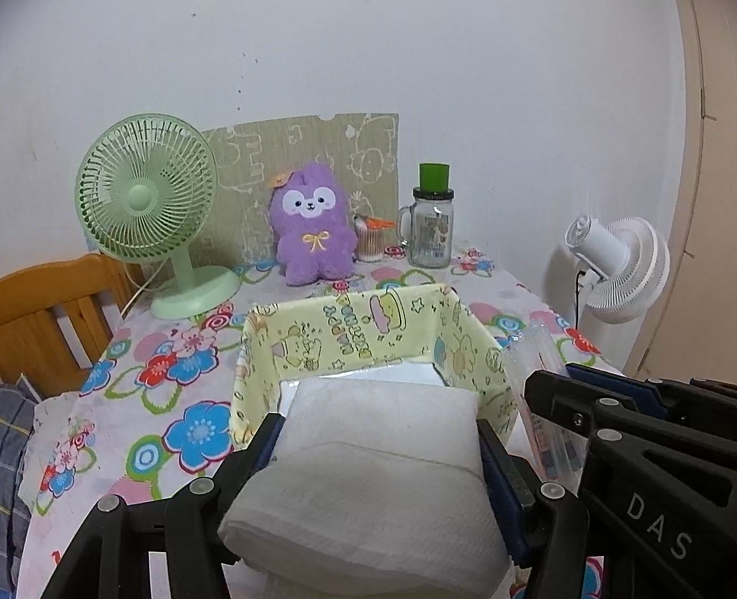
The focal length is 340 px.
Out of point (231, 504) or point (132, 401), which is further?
point (132, 401)

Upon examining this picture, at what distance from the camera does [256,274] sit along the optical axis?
2.025 feet

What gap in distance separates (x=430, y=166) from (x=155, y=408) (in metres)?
0.535

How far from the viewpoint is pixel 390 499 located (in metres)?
0.065

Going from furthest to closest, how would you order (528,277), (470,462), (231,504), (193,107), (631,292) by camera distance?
(528,277), (631,292), (193,107), (470,462), (231,504)

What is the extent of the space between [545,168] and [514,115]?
0.528 feet

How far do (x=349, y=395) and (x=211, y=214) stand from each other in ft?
2.021

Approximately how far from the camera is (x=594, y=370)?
12.1 centimetres

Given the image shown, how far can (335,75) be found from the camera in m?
0.537

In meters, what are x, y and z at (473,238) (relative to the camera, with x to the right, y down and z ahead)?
(0.244, -0.147, 0.761)

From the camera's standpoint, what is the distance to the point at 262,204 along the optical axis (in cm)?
62.3

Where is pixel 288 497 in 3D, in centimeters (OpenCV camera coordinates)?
(-1.7, 4.1, 6.1)

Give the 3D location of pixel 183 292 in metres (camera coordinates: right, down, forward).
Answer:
(-0.314, -0.019, 0.519)

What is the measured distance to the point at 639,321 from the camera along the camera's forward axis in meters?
1.046

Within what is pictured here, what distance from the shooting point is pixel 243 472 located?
0.073 meters

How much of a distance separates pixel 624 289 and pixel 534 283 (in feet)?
0.905

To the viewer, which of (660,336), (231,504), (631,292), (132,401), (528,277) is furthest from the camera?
(660,336)

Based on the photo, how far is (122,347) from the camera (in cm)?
41.9

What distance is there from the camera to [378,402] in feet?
0.350

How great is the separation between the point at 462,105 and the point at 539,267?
47.8 cm

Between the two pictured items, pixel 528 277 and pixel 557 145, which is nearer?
pixel 557 145

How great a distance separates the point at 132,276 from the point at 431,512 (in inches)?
28.12

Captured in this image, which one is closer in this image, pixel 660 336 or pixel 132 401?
pixel 132 401
